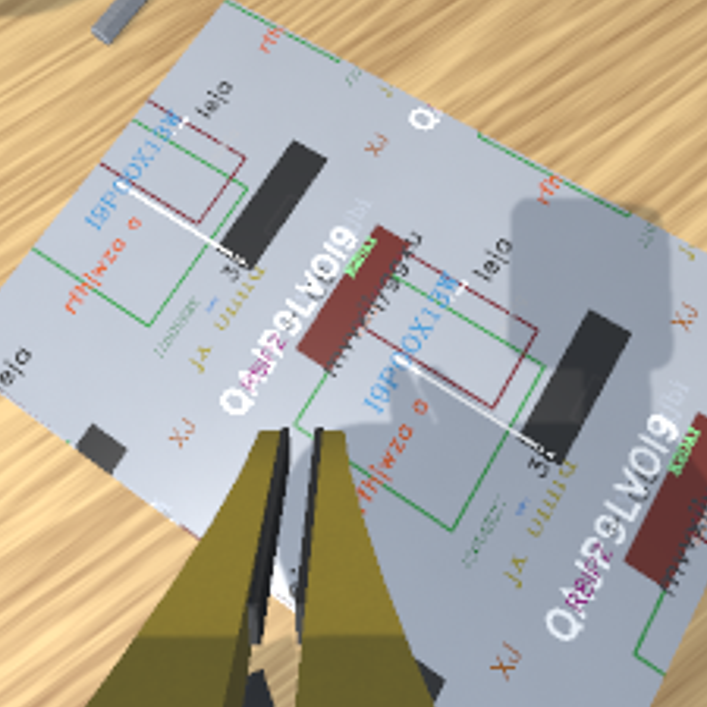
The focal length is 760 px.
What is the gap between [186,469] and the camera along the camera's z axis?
0.682ft

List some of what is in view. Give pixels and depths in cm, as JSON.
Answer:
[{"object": "book", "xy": [450, 366], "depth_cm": 20.7}]

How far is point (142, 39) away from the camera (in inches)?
9.64

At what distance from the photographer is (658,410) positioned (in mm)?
202

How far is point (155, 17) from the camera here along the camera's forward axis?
0.25 m

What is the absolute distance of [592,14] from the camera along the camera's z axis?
0.23 m

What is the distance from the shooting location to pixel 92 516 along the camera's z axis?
224 millimetres
